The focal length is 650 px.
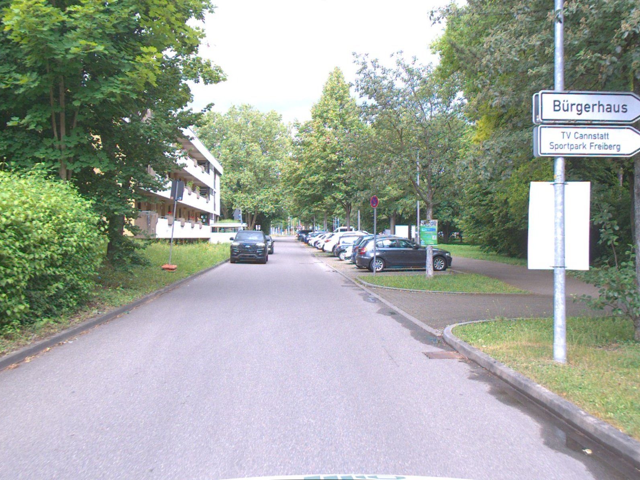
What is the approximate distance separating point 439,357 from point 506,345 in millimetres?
1004

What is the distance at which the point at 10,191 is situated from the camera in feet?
30.4

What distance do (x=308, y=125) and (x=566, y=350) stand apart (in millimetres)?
43222

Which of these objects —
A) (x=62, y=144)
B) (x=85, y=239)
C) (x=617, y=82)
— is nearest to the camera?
(x=617, y=82)

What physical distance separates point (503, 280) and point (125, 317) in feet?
45.2

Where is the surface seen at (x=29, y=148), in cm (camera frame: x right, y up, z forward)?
(-629, 189, 1398)

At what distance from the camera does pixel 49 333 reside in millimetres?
8971

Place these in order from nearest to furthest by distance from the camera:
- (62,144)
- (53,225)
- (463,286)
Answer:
(53,225)
(62,144)
(463,286)

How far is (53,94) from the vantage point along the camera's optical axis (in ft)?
43.5

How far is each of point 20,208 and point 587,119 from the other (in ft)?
25.1

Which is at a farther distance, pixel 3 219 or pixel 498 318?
pixel 498 318

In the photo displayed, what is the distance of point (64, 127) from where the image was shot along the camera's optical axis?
13670mm

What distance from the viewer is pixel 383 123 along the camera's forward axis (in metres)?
20.9

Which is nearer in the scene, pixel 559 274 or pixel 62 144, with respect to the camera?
pixel 62 144

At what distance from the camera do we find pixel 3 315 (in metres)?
8.45

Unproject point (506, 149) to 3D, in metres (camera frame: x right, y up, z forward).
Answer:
(2.79, 1.28, 9.63)

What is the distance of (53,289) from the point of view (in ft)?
32.3

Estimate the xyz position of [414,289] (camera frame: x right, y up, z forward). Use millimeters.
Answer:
(2764, -1384, 18912)

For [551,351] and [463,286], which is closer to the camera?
[551,351]

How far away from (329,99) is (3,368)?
41.2 m

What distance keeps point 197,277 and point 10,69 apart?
11.4m

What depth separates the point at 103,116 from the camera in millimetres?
14932

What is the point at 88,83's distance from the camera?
1554 cm
